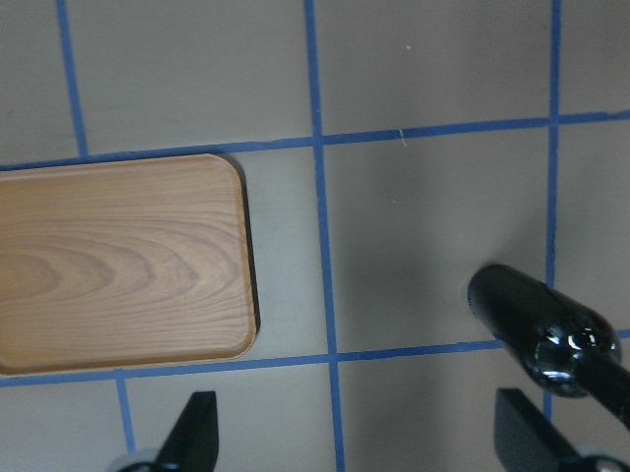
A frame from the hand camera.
Prompt: From the tips of the fingers, how far is it to the tray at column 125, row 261?
Response: Roughly 15.6 inches.

